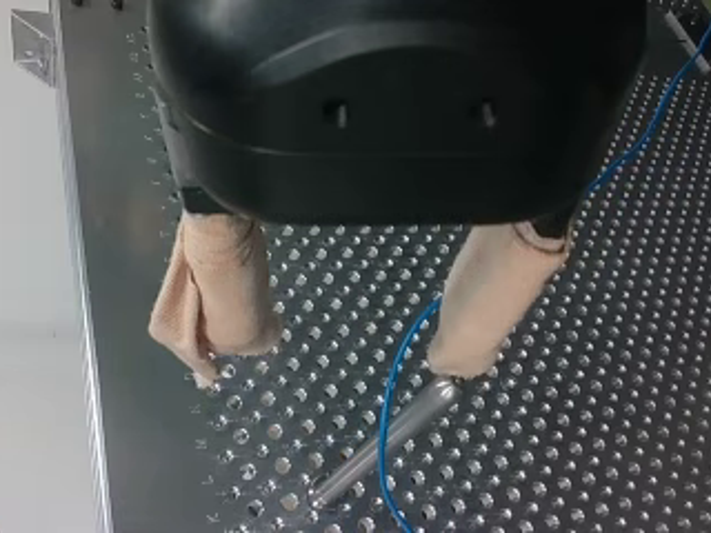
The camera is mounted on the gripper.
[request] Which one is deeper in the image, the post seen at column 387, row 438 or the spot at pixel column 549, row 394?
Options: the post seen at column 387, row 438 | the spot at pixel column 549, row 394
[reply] the spot at pixel column 549, row 394
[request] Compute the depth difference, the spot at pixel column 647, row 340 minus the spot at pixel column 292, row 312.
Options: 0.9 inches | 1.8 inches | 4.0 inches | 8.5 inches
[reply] 4.0 inches
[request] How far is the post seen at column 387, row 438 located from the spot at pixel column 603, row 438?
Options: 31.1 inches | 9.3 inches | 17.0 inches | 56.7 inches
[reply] 9.3 inches
